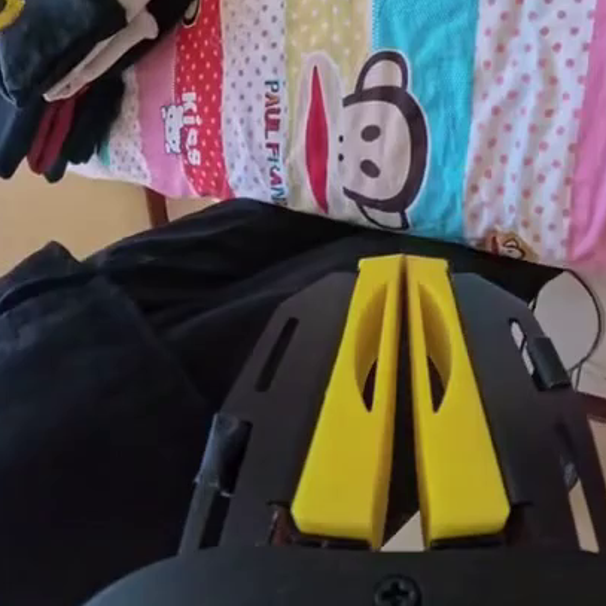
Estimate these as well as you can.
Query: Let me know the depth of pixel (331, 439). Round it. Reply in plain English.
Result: Somewhere near 7 cm.
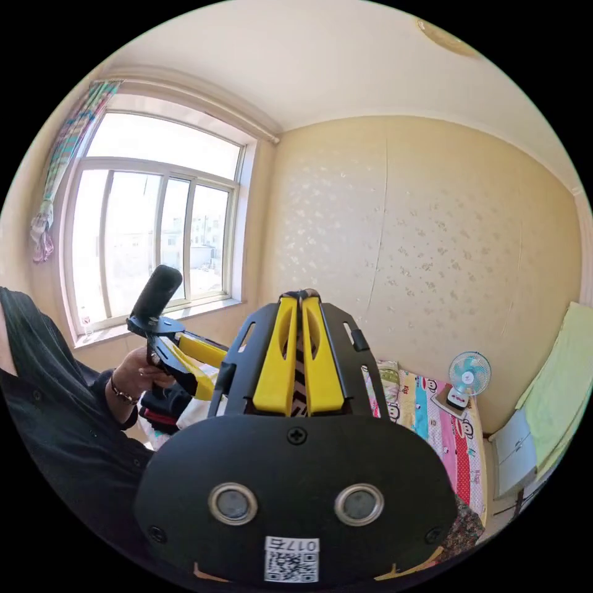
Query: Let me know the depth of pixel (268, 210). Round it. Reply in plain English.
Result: Somewhere near 192 cm.
